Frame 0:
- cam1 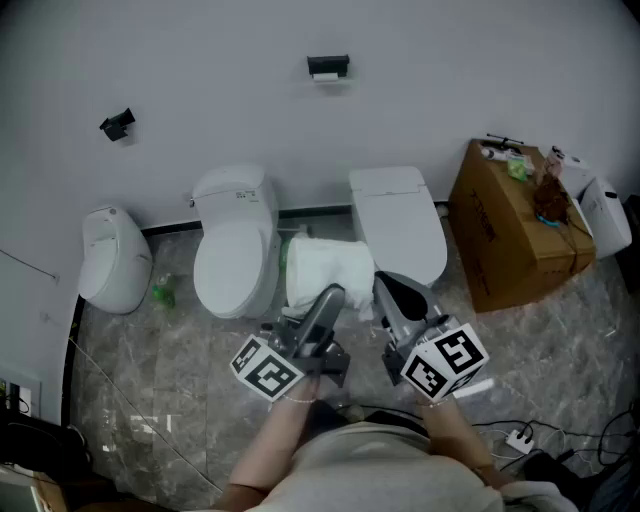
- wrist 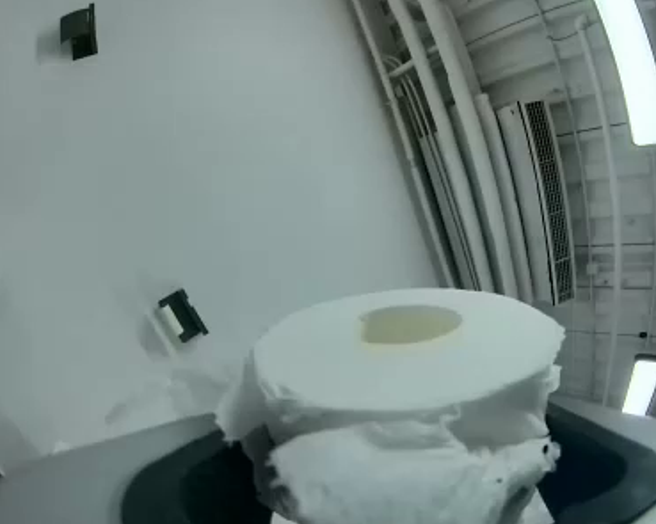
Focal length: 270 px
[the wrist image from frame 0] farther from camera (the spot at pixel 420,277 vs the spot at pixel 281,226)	the spot at pixel 420,277
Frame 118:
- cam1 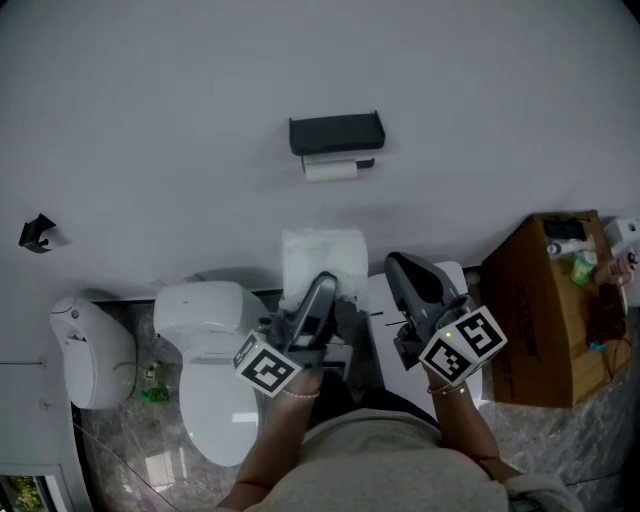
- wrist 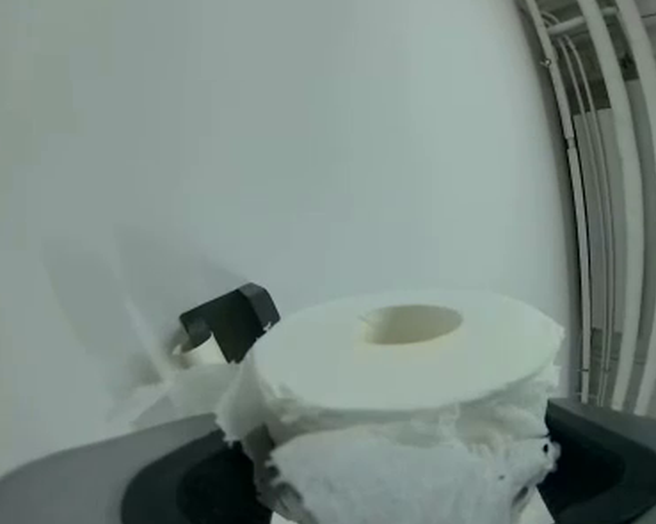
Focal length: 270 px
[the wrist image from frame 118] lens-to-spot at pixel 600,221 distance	3.1 feet
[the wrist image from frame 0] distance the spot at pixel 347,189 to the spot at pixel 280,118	1.6 feet
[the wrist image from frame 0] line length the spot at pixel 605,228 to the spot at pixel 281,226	6.3 feet
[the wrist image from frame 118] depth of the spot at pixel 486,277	2.1 feet
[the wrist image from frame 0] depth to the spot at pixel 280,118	4.2 feet
